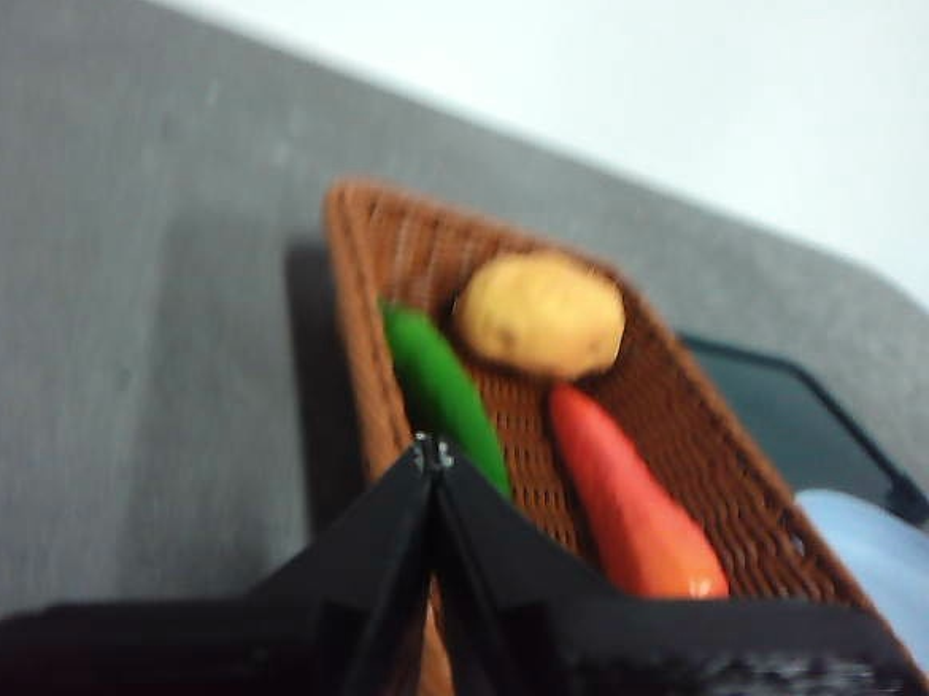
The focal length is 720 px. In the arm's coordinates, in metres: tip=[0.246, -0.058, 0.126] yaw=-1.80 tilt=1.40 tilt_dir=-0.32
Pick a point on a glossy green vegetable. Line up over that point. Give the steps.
Glossy green vegetable: at (445, 394)
Going straight down, the gripper lands: below the image
Gap right in the image ≈ 0.044 m
Gap up in the image ≈ 0.134 m
Image right, in the arm's axes = (cos(yaw), sin(yaw)) = (cos(-1.80), sin(-1.80)) = (-0.227, -0.974)
Image up, in the arm's axes = (-sin(yaw), cos(yaw)) = (0.974, -0.227)
Move = gap right × image right + gap up × image up = 0.044 × (-0.227, -0.974) + 0.134 × (0.974, -0.227) = (0.121, -0.073) m
New position = tip + move = (0.246, -0.058) + (0.121, -0.073) = (0.367, -0.131) m
Distance to move = √(0.121² + (-0.073)²) = 0.141 m
Lined up already (within 0.02 m)? 0.141 ≥ 0.02, so no
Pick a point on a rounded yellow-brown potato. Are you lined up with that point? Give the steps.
Rounded yellow-brown potato: at (540, 317)
Going straight down, the gripper lands: below the image
Gap right in the image ≈ 0.087 m
Gap up in the image ≈ 0.196 m
Image right, in the arm's axes = (cos(yaw), sin(yaw)) = (cos(-1.80), sin(-1.80)) = (-0.227, -0.974)
Image up, in the arm's axes = (-sin(yaw), cos(yaw)) = (0.974, -0.227)
Move = gap right × image right + gap up × image up = 0.087 × (-0.227, -0.974) + 0.196 × (0.974, -0.227) = (0.171, -0.129) m
New position = tip + move = (0.246, -0.058) + (0.171, -0.129) = (0.417, -0.187) m
Distance to move = √(0.171² + (-0.129)²) = 0.214 m
Lined up (within 0.02 m)? 0.214 ≥ 0.02, so no
